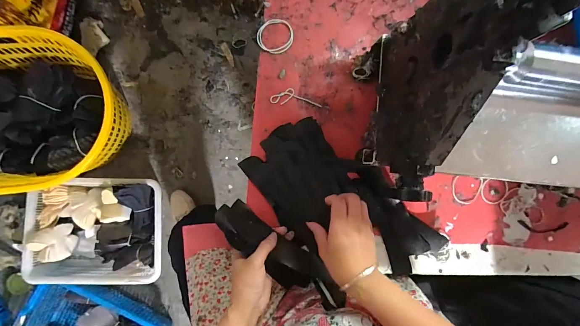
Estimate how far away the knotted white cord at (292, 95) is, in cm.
48.9
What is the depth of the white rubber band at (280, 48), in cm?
48.9
